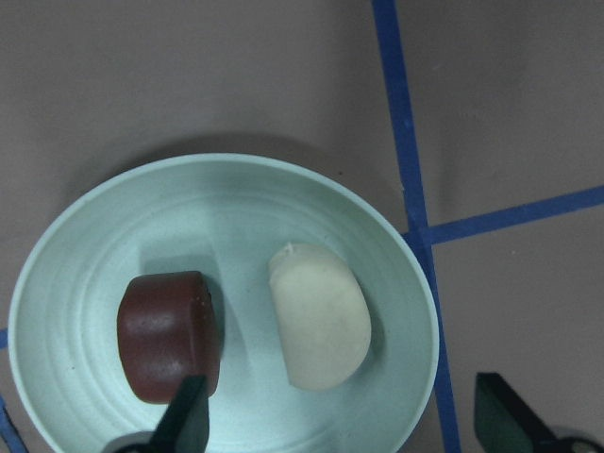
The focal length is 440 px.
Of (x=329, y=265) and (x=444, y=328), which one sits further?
(x=444, y=328)

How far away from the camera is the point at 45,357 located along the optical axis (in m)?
0.210

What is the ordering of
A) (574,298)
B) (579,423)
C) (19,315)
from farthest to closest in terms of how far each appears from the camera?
(579,423), (574,298), (19,315)

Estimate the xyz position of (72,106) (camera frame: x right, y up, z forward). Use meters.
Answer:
(-0.103, 0.053, 0.192)

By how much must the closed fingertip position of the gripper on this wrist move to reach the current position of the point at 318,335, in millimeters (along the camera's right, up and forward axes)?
(-6, 11, 29)

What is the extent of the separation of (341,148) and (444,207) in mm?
60

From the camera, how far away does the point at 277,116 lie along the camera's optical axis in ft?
0.652

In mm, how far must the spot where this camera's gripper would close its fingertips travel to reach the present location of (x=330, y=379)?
35

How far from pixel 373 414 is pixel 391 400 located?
0.047 feet

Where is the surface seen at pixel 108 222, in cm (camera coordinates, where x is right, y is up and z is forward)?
(-9.0, 0.2, 19.7)

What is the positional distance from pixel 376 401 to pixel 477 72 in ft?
0.571

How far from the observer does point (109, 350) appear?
22.6cm

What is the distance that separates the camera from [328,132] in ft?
0.664

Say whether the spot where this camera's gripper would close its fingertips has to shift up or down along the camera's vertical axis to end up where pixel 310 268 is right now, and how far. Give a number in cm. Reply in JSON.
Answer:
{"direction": "up", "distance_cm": 3.9}

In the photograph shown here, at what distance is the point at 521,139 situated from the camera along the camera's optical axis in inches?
8.20

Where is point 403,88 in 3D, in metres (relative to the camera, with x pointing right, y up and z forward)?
(0.044, 0.062, 0.198)

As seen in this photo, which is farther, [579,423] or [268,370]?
[579,423]

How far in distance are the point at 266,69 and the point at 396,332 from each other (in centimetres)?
14.3

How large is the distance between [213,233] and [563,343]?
0.203 m

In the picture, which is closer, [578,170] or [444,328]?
[578,170]

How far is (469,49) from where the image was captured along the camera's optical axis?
19.5 cm

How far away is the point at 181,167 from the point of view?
179 millimetres

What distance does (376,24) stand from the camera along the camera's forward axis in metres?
0.189

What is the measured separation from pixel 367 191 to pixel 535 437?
12.7 centimetres

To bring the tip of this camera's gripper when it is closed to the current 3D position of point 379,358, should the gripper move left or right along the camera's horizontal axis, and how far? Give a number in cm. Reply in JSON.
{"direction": "right", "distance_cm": 2.7}

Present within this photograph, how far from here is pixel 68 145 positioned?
19.7 cm

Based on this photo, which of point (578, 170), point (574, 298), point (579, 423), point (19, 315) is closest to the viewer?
point (19, 315)
